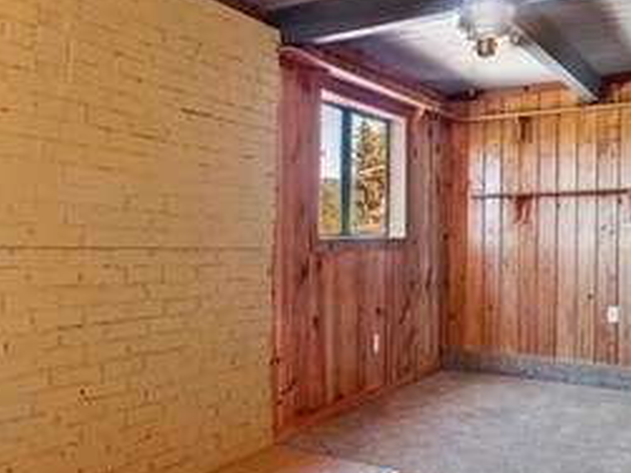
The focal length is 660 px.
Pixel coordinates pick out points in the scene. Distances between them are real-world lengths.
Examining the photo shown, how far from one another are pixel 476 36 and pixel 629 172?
265 centimetres

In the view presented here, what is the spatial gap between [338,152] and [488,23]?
1886 millimetres

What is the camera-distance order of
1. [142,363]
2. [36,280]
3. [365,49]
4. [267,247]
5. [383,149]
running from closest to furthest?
[36,280] < [142,363] < [267,247] < [365,49] < [383,149]

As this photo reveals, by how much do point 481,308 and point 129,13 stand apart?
12.8 ft

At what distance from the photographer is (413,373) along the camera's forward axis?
5.23 metres

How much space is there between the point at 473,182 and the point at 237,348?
3.06 metres

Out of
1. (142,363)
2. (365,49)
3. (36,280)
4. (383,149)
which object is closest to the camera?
(36,280)

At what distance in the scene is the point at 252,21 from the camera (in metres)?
3.35

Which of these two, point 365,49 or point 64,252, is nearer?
point 64,252

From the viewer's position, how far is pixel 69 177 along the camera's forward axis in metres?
2.43

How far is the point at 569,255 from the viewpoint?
517 centimetres

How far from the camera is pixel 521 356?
17.6ft

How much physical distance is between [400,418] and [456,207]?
218cm

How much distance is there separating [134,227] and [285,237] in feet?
3.91

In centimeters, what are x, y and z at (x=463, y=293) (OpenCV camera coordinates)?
(126, 48, 564)

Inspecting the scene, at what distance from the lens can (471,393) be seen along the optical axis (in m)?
4.77

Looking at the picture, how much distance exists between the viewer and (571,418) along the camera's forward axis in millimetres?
4135

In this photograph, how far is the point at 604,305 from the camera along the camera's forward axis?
5023mm

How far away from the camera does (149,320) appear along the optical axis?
2.78 m

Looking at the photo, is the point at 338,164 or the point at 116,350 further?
the point at 338,164

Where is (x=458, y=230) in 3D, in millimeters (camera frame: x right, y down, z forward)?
(1224, -53, 5667)

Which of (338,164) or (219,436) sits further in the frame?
(338,164)

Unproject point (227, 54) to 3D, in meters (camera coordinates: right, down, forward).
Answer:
(-0.43, -0.89, 3.18)
